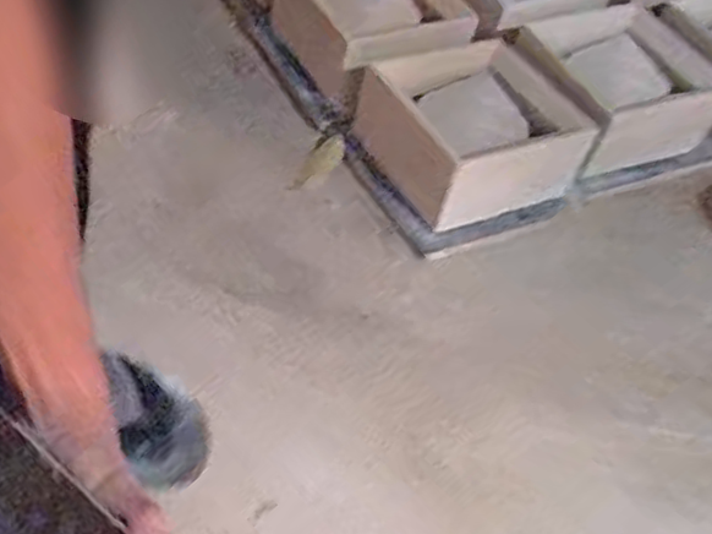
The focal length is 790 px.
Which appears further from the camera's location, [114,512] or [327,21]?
[327,21]

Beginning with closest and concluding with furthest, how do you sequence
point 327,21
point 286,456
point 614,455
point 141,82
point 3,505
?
1. point 3,505
2. point 286,456
3. point 614,455
4. point 327,21
5. point 141,82

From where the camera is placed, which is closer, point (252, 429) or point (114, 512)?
point (114, 512)

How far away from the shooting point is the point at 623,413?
88.8 cm

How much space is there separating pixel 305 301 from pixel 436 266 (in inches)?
6.64

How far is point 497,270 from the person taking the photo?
3.180ft

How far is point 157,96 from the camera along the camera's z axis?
115.9 cm

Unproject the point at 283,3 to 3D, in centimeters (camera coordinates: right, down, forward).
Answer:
(-10.3, -35.8, 109.6)

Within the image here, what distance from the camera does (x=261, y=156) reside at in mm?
1068

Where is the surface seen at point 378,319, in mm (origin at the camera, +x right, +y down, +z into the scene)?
(22, 57, 869)

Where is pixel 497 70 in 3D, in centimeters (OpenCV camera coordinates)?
(16.9, -24.0, 101.4)

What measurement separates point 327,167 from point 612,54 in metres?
0.42

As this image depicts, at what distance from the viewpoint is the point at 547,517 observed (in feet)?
2.63

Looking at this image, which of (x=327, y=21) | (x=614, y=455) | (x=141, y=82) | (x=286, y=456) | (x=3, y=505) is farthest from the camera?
(x=141, y=82)

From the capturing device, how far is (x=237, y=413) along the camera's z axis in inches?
31.10

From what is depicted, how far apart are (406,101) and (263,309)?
0.995ft

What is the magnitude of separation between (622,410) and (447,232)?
274mm

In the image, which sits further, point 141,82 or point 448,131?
point 141,82

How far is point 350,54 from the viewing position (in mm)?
1010

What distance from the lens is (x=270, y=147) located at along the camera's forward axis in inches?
42.09

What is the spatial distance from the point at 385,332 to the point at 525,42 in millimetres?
463

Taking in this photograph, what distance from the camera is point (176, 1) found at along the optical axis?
4.028ft

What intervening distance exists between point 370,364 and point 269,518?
20.8 centimetres
